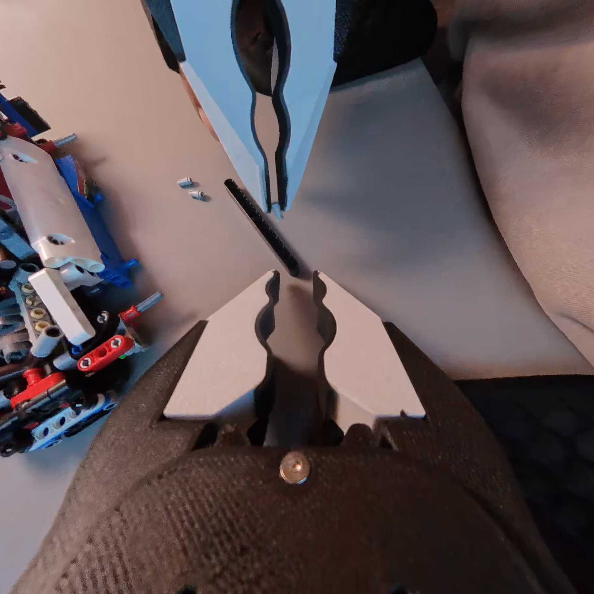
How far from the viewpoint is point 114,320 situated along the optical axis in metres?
0.132

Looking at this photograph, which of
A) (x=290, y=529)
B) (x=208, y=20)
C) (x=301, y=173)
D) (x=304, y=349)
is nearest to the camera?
(x=290, y=529)

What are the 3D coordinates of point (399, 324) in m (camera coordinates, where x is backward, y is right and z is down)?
(-0.150, 0.062, 0.017)

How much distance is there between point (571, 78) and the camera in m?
0.122

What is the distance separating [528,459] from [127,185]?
0.290m

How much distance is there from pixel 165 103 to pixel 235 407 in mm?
266

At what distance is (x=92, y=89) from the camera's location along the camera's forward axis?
223 millimetres

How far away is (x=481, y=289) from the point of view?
15.6 cm

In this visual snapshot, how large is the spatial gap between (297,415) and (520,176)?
187mm

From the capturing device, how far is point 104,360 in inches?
4.84

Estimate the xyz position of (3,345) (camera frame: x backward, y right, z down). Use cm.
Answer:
(-11.7, -13.8, 2.3)

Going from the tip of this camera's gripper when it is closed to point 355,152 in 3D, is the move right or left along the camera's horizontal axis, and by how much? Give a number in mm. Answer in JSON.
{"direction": "right", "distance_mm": 45}

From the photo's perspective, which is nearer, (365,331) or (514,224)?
(365,331)

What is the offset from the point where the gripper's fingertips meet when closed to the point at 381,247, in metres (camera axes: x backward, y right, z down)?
(-0.014, 0.057, -0.019)

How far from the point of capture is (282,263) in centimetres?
16.2

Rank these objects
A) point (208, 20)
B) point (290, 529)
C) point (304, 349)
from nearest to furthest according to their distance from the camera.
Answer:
point (290, 529)
point (208, 20)
point (304, 349)

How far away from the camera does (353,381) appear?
72 mm

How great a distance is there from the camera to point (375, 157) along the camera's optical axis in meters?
0.191

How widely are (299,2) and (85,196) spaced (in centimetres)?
16.6

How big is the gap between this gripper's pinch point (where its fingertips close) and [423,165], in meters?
0.132

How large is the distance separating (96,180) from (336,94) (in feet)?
0.680

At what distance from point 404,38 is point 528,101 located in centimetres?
13.7

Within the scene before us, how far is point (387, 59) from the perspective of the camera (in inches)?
8.47

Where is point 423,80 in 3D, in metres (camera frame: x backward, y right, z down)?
(-0.215, 0.109, -0.187)

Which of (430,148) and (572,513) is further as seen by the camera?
(430,148)

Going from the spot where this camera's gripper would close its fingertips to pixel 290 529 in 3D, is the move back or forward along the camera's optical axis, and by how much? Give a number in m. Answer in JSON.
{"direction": "back", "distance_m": 0.110}
